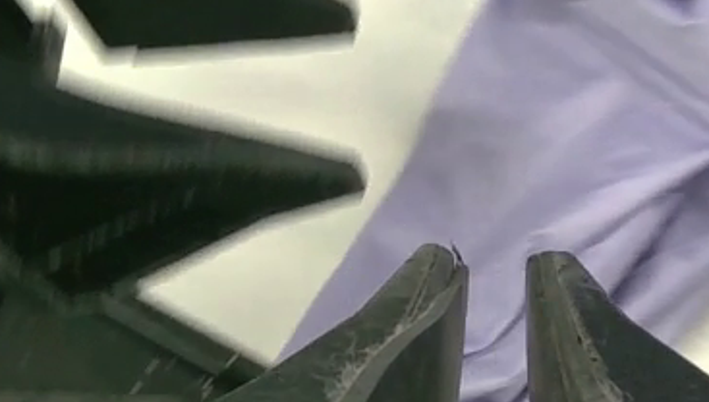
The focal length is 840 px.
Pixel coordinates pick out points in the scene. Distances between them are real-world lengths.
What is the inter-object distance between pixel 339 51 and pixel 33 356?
0.244 meters

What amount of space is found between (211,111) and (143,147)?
27.5 centimetres

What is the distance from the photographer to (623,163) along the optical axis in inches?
10.38

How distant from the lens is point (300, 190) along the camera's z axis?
0.212m

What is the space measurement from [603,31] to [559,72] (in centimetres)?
2.9

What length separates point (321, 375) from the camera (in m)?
0.090

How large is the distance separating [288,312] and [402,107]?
0.115 metres

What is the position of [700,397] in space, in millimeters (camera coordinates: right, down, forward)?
(33, 19, 76)

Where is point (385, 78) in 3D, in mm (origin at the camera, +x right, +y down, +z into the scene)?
(16, -60, 407)

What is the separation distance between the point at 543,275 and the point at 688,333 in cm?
23.4

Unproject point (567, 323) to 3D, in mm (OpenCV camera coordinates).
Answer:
(27, 15, 102)

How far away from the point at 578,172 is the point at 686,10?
0.068 meters

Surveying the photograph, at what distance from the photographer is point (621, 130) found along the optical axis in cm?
27.0

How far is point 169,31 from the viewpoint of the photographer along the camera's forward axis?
9.69 inches

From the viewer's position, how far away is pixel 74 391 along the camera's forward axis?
48.5 centimetres

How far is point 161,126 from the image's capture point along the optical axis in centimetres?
19.1

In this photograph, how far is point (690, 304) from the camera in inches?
12.03

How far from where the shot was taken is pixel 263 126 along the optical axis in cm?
44.1
